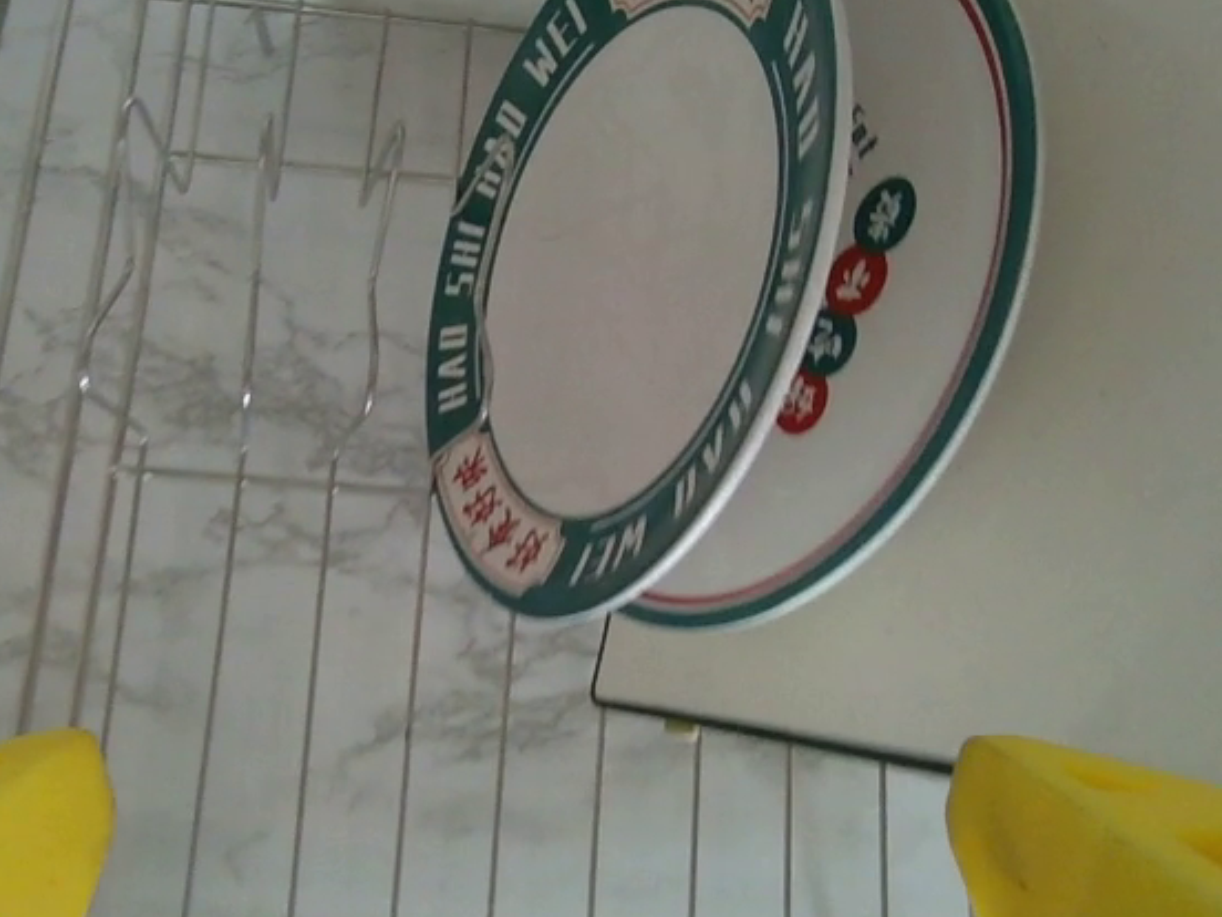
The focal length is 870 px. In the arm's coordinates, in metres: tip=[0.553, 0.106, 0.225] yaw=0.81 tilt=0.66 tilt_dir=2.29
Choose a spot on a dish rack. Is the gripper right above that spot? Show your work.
Dish rack: at (395, 782)
Going straight down, the gripper lands at: (487, 688)
Gap right in the picture: about -0.030 m
Gap up in the picture: about -0.030 m
Picture right, in the arm's axes = (cos(yaw), sin(yaw)) = (cos(0.81), sin(0.81)) = (0.689, 0.724)
Picture up, in the arm's axes = (-sin(yaw), cos(yaw)) = (-0.724, 0.689)
Move = gap right * picture right + gap up * picture up = -0.030 * (0.689, 0.724) + (-0.030) * (-0.724, 0.689) = (0.001, -0.042) m
Goal = tip + move = (0.553, 0.106) + (0.001, -0.042) = (0.554, 0.064) m
Distance to move = sqrt(0.001^2 + (-0.042)^2) = 0.042 m
Lined up (within 0.02 m)? 0.042 >= 0.02, so no
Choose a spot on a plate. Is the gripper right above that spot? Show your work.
Plate: at (674, 295)
Going straight down, the gripper lands at: (487, 688)
Gap right in the picture: about 0.038 m
Gap up in the picture: about 0.091 m
Picture right, in the arm's axes = (cos(yaw), sin(yaw)) = (cos(0.81), sin(0.81)) = (0.689, 0.724)
Picture up, in the arm's axes = (-sin(yaw), cos(yaw)) = (-0.724, 0.689)
Move = gap right * picture right + gap up * picture up = 0.038 * (0.689, 0.724) + 0.091 * (-0.724, 0.689) = (-0.040, 0.090) m
Goal = tip + move = (0.553, 0.106) + (-0.040, 0.090) = (0.513, 0.196) m
Distance to move = sqrt((-0.040)^2 + 0.090^2) = 0.098 m
Lined up (within 0.02 m)? 0.098 >= 0.02, so no
